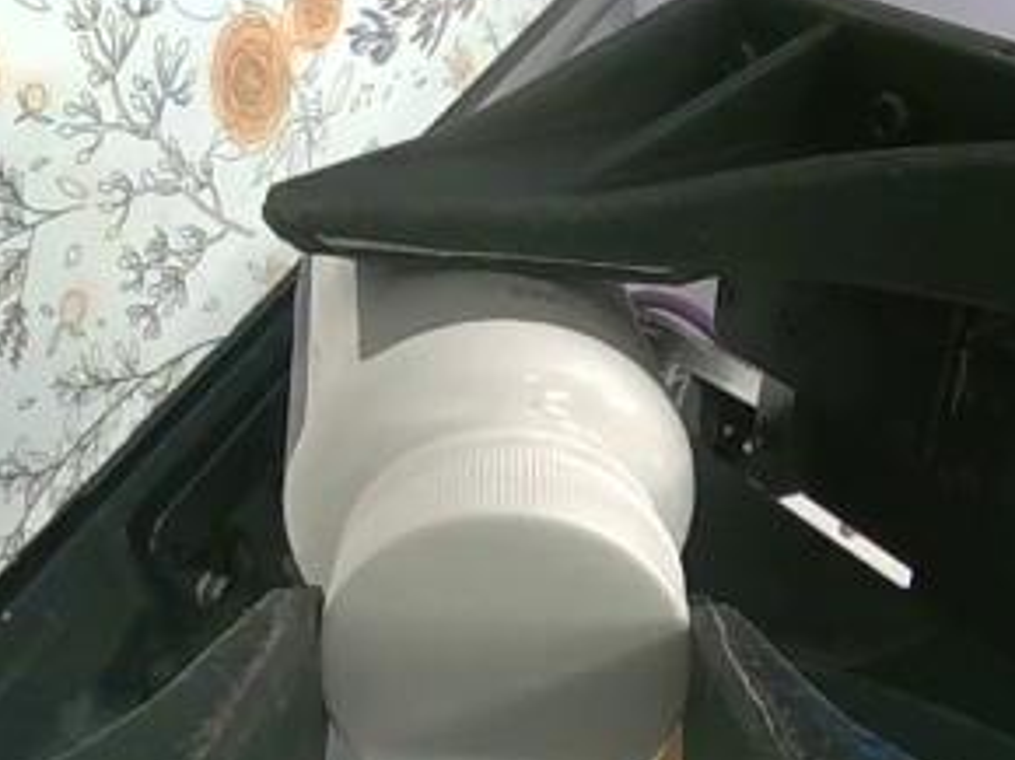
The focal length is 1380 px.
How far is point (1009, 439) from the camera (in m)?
0.184
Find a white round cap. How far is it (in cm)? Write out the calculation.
Location: (502, 621)
Edge pixels: (323, 630), (687, 630)
Apparent size = 687 - 323 = 364 px
Actual size ≈ 3.6 cm
Distance = focal length × actual size / apparent size = 1380 × 3.6 / 364 = 13.6 cm
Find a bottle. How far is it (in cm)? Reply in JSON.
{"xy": [488, 492], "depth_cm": 13.3}
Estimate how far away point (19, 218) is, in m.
0.334
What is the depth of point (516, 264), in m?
0.168
